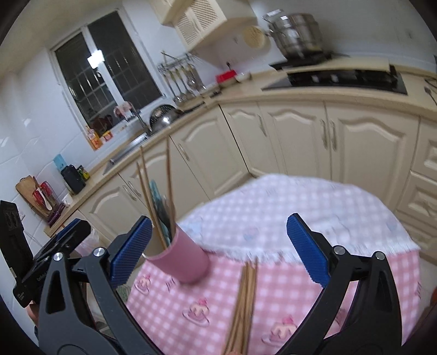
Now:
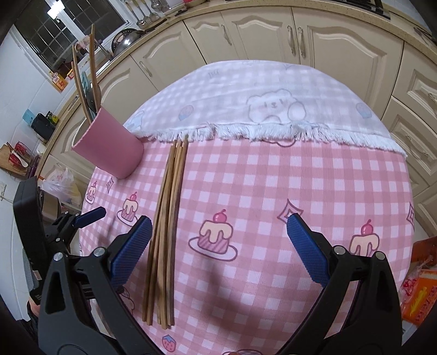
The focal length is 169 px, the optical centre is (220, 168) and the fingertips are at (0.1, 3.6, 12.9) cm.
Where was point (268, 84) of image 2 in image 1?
[321, 210]
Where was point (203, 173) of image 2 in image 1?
[273, 290]
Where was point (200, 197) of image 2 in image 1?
[271, 307]
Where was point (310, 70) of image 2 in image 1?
[352, 189]
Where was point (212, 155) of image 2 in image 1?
[280, 276]
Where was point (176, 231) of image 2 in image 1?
[250, 332]
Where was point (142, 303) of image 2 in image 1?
out of view
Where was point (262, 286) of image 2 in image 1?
out of view
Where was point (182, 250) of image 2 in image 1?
[255, 344]
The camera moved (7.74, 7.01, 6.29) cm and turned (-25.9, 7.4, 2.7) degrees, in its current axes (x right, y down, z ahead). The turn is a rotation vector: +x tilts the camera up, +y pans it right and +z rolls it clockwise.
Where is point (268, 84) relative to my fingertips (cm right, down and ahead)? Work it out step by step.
In image 1: (321, 210)
Lens distortion: too large to triangulate
Depth ≈ 23.1 cm
Right of the camera ≈ 7.4 cm
Down from the camera ≈ -12.9 cm
From the fingertips = (right, down, depth) - fingertips = (7.4, -12.9, 23.1) - (0.1, 3.6, 12.9) = (7.3, -16.5, 10.2) cm
Would the fingertips close on that exact spot? no
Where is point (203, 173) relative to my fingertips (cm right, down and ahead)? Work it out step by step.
In image 1: (273, 290)
Lens distortion: too large to triangulate
Depth ≈ 20.3 cm
Right of the camera = (x - centre x) × depth / focal length = (203 - 220) × 20.3 / 169 = -2.0 cm
Down from the camera = (y - centre y) × depth / focal length = (173 - 168) × 20.3 / 169 = 0.6 cm
From the fingertips = (right, down, depth) - fingertips = (-2.0, 0.6, 20.3) - (0.1, 3.6, 12.9) = (-2.1, -3.0, 7.4) cm
Would the fingertips close on that exact spot? no
